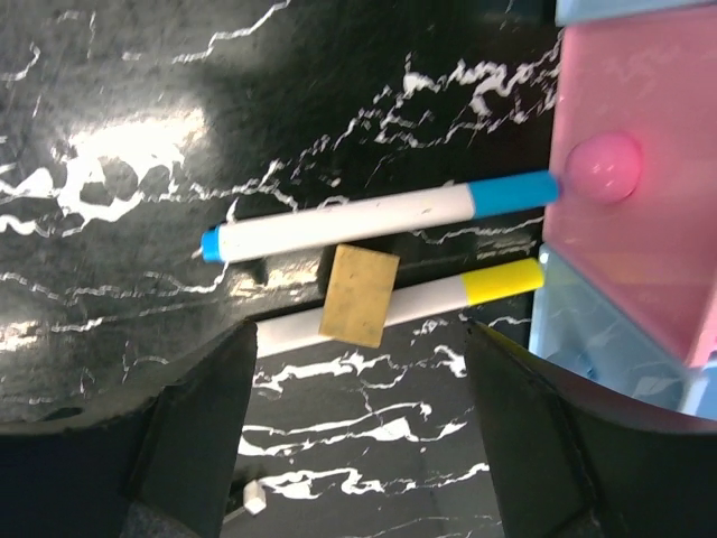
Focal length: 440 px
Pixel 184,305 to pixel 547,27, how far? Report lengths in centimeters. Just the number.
15.6
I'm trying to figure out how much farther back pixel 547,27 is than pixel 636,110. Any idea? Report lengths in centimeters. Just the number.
2.5
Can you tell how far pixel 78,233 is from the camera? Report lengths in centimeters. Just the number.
14.9
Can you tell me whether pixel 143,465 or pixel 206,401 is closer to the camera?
pixel 143,465
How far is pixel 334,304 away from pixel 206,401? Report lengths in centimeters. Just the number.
5.9
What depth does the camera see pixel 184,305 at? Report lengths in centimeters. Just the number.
16.7
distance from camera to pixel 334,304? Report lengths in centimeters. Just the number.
15.2
